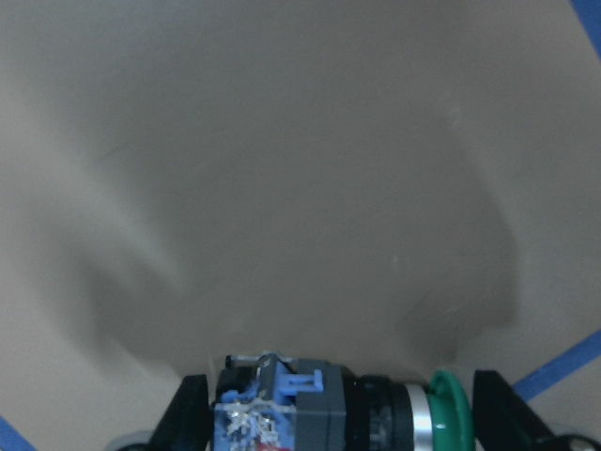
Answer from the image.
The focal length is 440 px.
Q: From this vantage point, how far off is the spot at column 193, row 270?
A: Close to 14.4cm.
Q: Say the depth of the spot at column 205, row 202.
A: Around 13.9cm.
Q: Tell me how far into the scene the spot at column 352, row 67 sits, measured from the camera.
A: It's 13.2cm away.
Q: the depth at the spot at column 500, row 135?
A: About 13.9cm.
Q: Between the spot at column 193, row 270 and the spot at column 250, row 99, how far is it?
A: Estimated: 5.8cm.
